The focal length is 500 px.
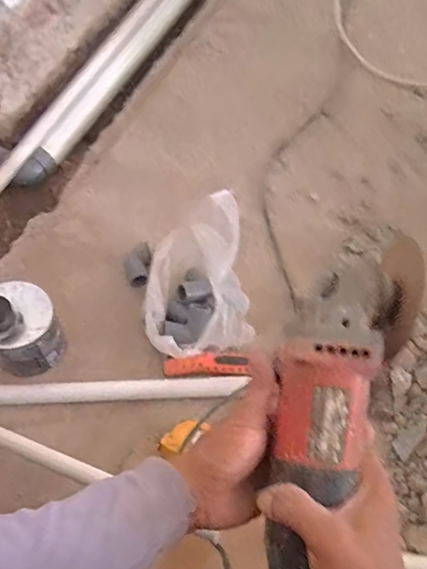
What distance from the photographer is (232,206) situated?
2.287 ft

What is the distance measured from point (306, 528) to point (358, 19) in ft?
3.898

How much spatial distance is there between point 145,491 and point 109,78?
935 mm

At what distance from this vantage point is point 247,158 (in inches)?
36.92

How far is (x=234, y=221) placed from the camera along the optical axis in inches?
27.32

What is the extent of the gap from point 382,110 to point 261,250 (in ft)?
1.302

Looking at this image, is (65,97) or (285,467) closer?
(285,467)

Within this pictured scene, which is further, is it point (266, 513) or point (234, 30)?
point (234, 30)

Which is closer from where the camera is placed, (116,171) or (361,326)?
(361,326)

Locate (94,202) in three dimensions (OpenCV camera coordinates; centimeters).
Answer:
(-19.6, -12.7, 87.3)

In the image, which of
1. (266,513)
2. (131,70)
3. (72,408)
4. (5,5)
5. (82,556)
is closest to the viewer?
(82,556)

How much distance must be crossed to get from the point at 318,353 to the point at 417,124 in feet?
2.691

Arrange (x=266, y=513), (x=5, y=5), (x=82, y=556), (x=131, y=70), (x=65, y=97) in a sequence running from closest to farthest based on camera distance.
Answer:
1. (x=82, y=556)
2. (x=266, y=513)
3. (x=5, y=5)
4. (x=65, y=97)
5. (x=131, y=70)

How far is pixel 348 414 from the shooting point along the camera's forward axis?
1.076ft

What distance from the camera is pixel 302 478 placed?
32.7cm

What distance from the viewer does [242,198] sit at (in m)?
0.881

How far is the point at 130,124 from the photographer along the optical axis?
0.957m

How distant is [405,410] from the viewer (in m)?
0.667

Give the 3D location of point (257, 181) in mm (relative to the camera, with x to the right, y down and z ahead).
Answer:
(75, -168, 908)

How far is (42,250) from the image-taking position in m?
0.805

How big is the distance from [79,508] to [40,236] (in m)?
0.580

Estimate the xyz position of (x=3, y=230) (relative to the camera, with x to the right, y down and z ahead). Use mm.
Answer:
(-386, -91, 962)

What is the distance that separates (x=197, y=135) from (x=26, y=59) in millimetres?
340
